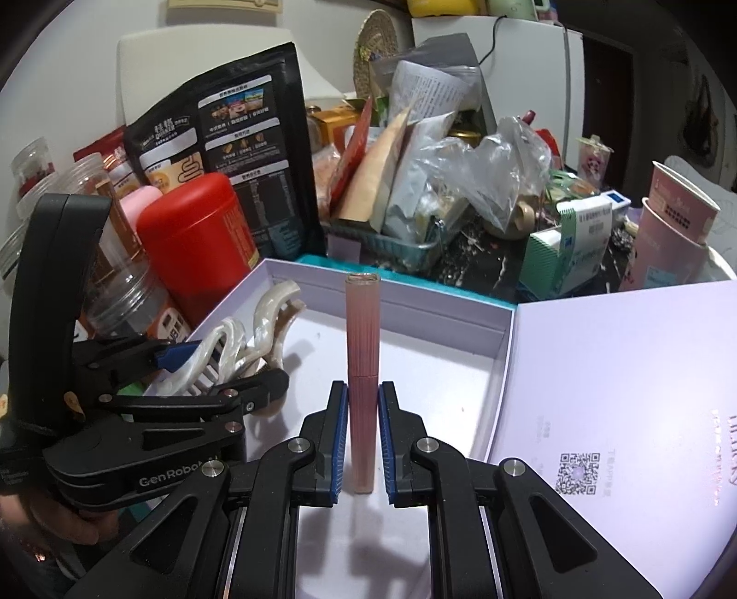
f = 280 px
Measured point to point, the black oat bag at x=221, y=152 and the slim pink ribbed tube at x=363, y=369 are 0.276m apart.
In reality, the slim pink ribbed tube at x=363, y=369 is 0.012m wide.
